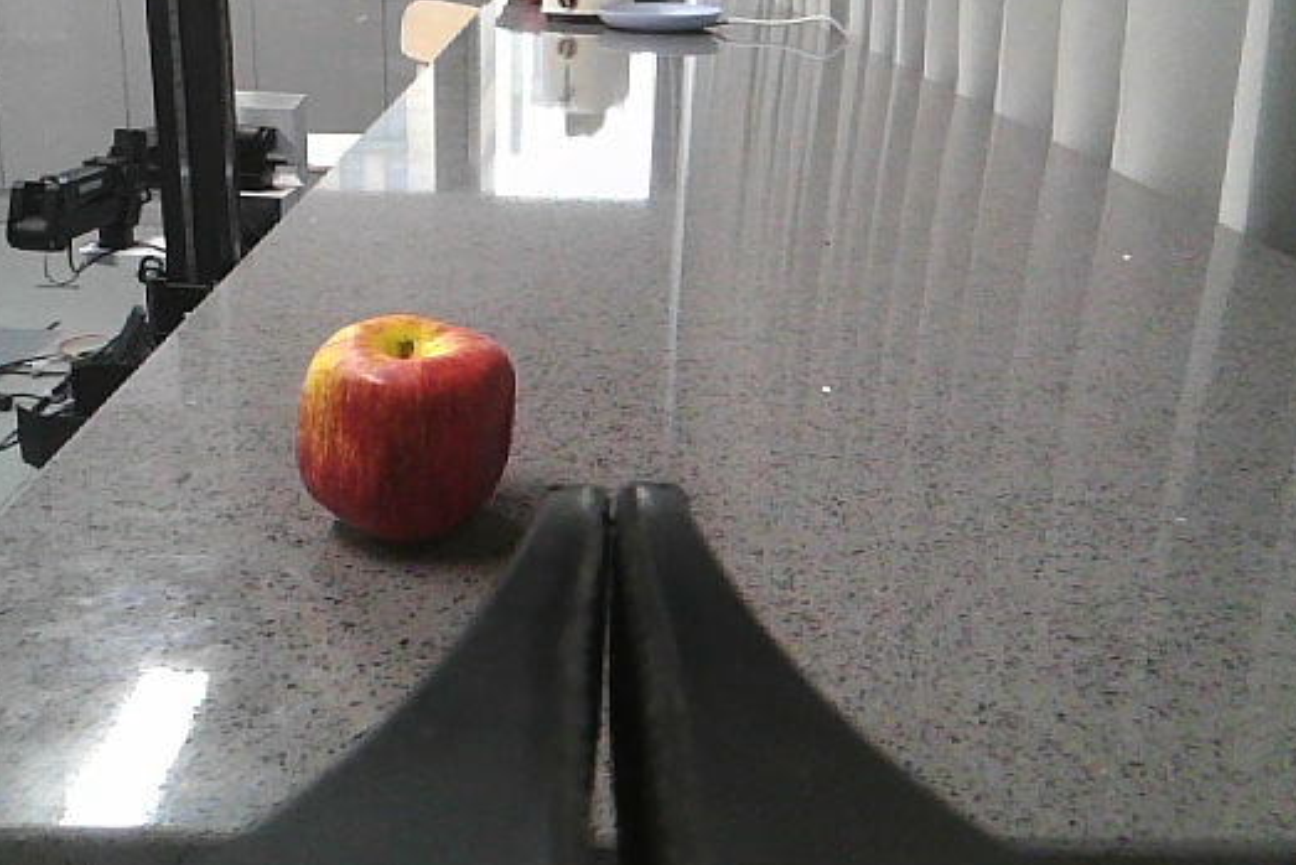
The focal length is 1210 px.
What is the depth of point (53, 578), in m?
0.37
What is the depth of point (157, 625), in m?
0.34
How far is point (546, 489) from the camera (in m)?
0.43
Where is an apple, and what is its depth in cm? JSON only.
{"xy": [405, 407], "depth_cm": 38.3}
